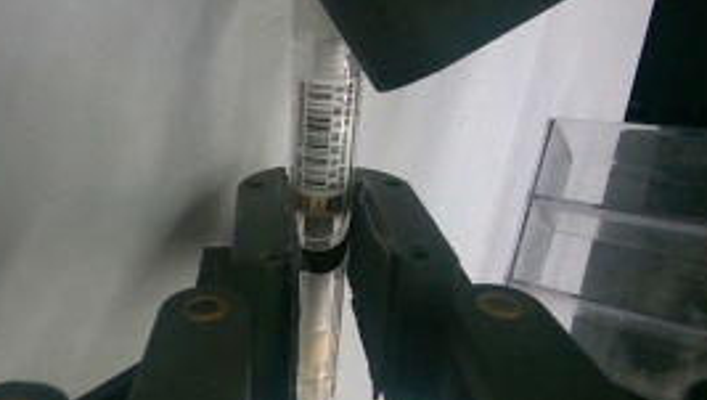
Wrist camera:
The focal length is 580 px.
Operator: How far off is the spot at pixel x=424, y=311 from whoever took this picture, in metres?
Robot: 0.075
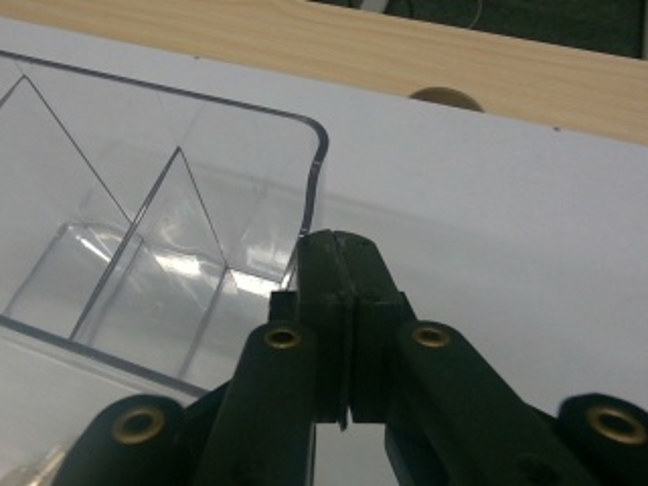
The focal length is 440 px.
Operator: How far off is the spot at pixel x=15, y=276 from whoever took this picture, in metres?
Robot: 0.189
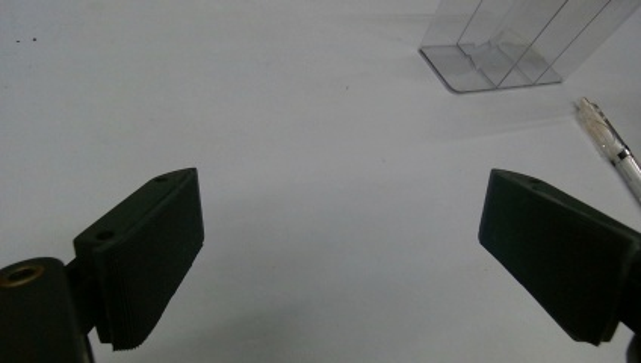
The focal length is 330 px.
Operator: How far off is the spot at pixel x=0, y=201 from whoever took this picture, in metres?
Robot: 0.141
